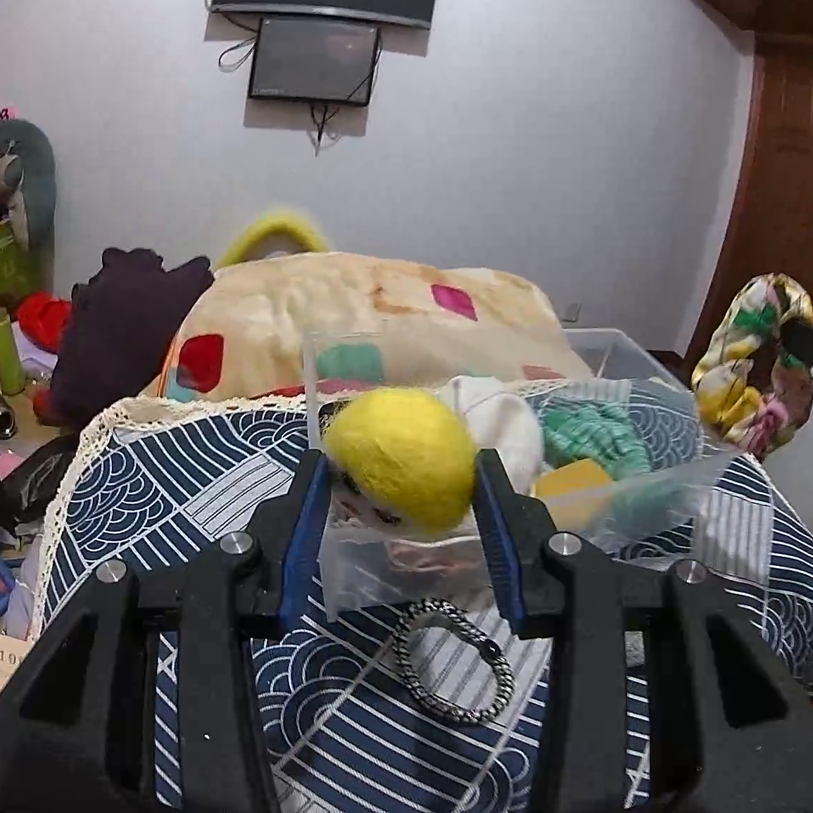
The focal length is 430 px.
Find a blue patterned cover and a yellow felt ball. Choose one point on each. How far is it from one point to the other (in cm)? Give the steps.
Blue patterned cover: at (146, 515), depth: about 21.5 cm
Yellow felt ball: at (407, 452), depth: about 10.3 cm
Gap across the image: about 17.3 cm
Depth gap = 21.5 - 10.3 = 11.2 cm
Distance = sqrt(gap across the image^2 + depth gap^2) = sqrt(17.3^2 + 11.2^2) = 20.6 cm
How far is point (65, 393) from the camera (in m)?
0.497
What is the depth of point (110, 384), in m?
0.518
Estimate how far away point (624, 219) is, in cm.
167.7
